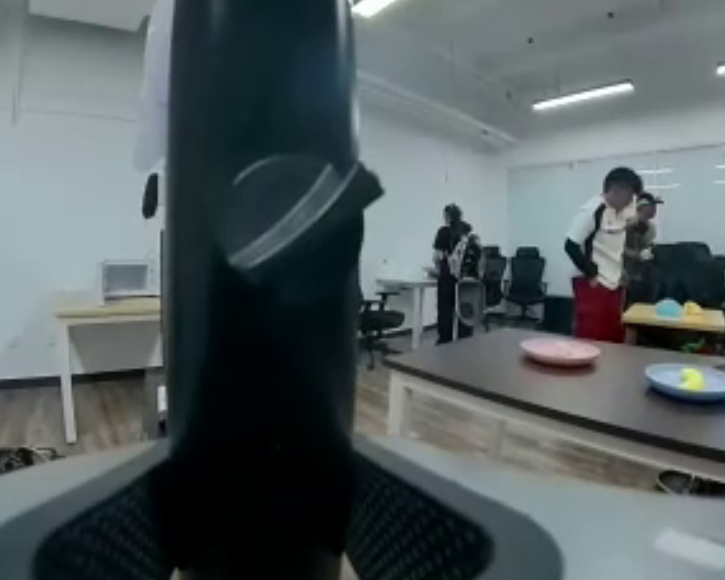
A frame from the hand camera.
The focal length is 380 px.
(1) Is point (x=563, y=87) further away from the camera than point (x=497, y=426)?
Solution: Yes
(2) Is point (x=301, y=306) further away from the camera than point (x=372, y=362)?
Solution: No
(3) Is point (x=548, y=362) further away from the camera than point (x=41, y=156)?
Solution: No
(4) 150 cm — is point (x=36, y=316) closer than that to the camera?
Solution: No
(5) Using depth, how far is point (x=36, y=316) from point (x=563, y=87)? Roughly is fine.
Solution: ~731 cm
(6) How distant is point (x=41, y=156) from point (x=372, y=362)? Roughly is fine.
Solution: ~345 cm
